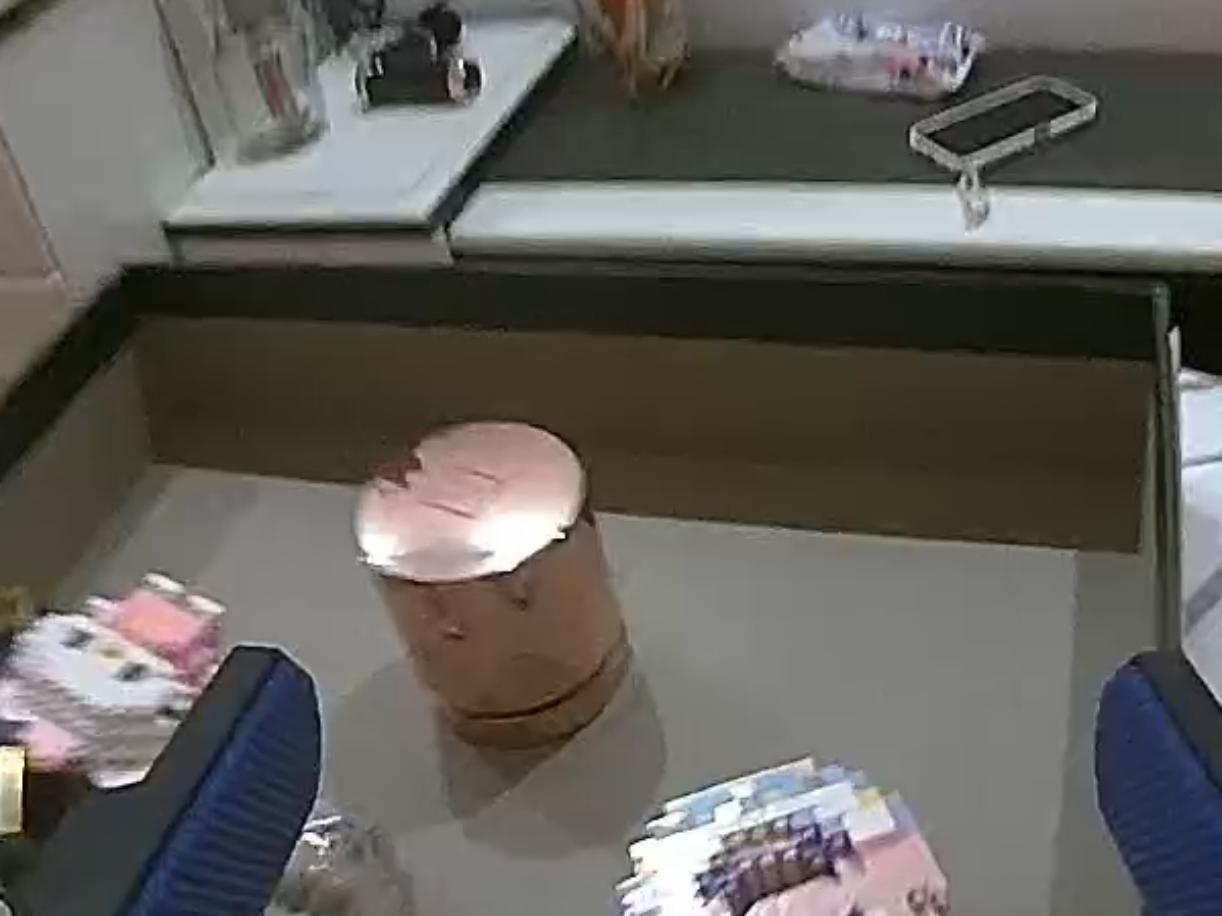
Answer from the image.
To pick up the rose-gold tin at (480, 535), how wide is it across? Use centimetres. It measures about 4.3 cm.
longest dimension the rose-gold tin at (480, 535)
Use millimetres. It's about 66 mm long.
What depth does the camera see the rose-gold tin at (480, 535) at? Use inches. I'd say 9.1 in.
